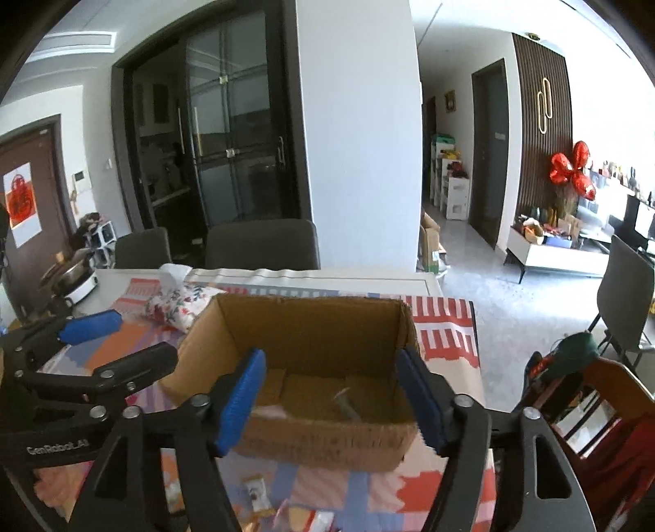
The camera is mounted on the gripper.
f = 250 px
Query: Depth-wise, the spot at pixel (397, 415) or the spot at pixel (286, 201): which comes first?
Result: spot at pixel (397, 415)
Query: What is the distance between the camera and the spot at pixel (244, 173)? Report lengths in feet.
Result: 4.6
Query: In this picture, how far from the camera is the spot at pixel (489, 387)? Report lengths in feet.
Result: 3.4
